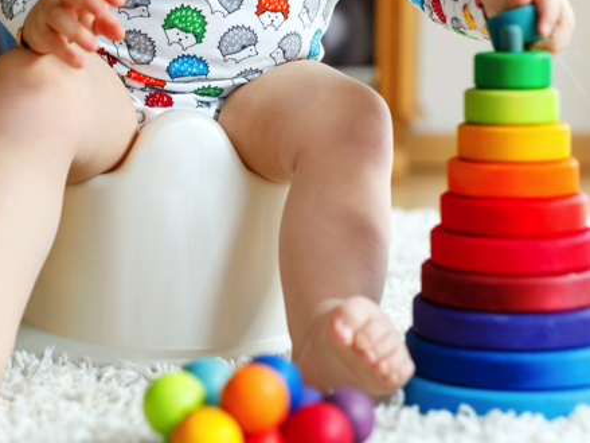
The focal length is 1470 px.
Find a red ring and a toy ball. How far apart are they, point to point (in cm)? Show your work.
Red ring: pixel (514, 216), depth ~ 96.4 cm
Toy ball: pixel (256, 397), depth ~ 88.5 cm
Offset across the image ~ 20.7 cm
Depth offset = 96.4 - 88.5 = 7.9 cm
Distance = sqrt(offset across the image**2 + depth offset**2) = sqrt(20.7**2 + 7.9**2) = 22.2 cm
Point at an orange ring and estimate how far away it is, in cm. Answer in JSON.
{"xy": [514, 178], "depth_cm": 96.5}
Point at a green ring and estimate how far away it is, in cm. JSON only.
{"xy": [512, 107], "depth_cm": 96.5}
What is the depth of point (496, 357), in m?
0.96
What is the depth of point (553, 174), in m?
0.97
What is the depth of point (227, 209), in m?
1.18
